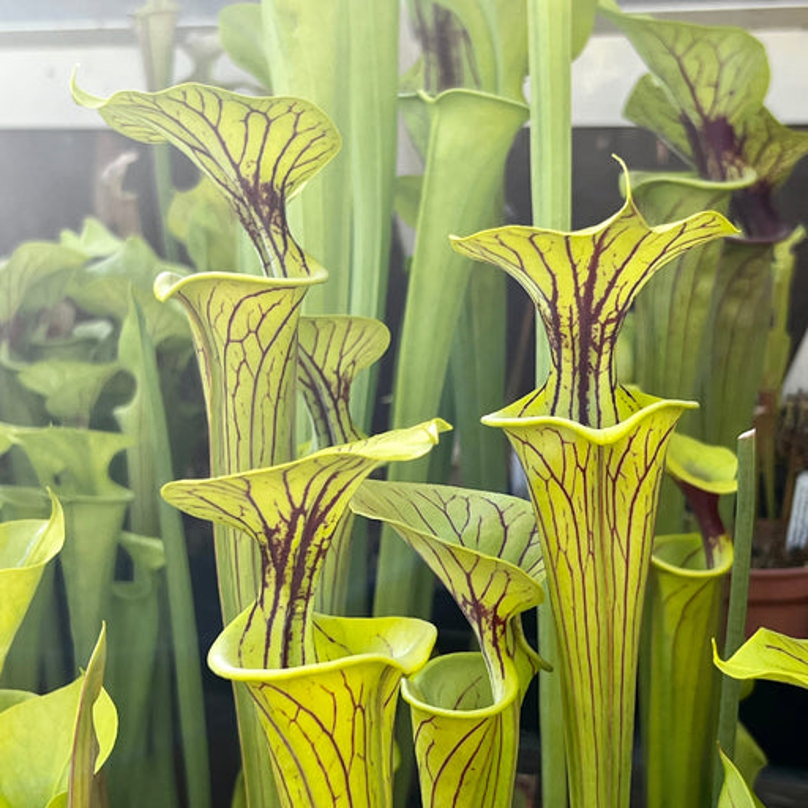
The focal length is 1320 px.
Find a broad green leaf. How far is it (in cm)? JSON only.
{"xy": [441, 289], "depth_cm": 67.8}
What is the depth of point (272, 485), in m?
0.497
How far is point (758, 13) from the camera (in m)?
0.785
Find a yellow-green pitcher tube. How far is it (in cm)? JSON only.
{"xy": [243, 387], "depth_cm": 56.0}
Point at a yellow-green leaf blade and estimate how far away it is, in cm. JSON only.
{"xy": [237, 152], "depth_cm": 54.2}
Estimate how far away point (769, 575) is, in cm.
80.7
